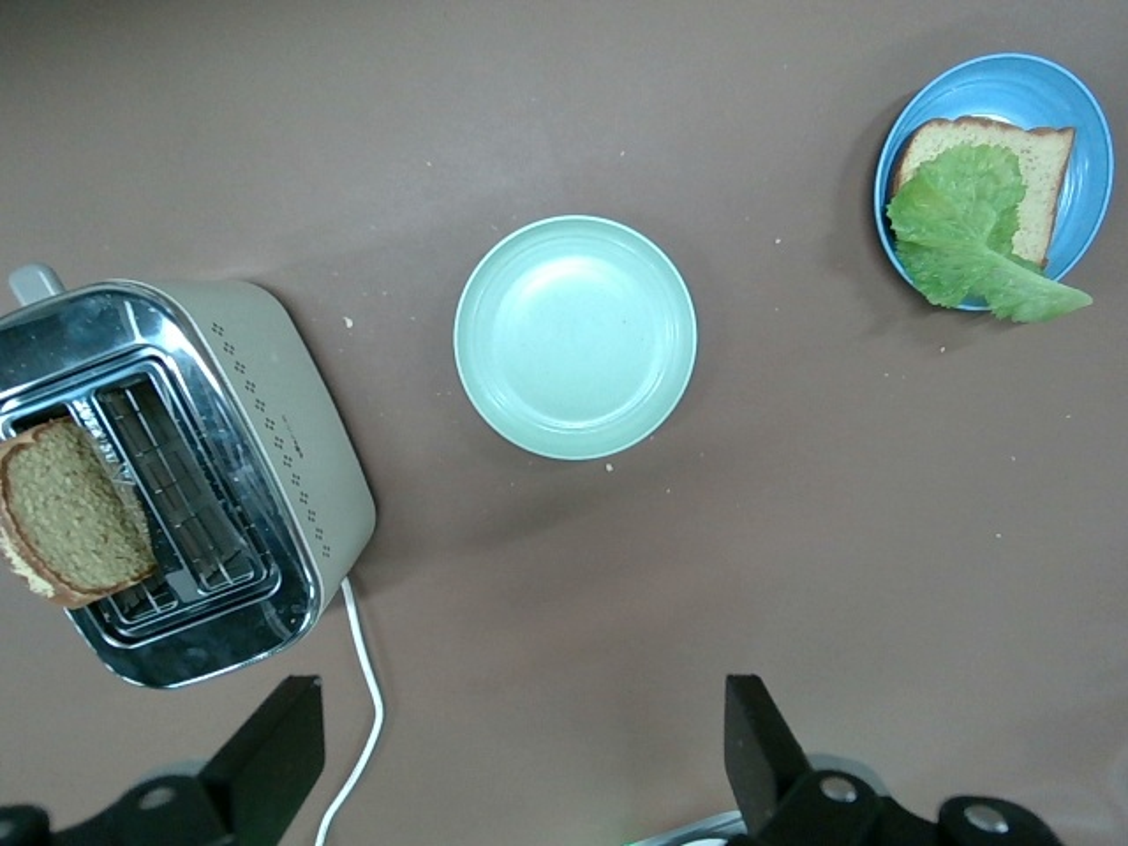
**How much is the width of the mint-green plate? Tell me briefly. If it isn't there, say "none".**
I'd put it at 7.9 in.

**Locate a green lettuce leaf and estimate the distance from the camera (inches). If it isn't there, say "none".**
961,238, 21.0 in

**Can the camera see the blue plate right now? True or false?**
true

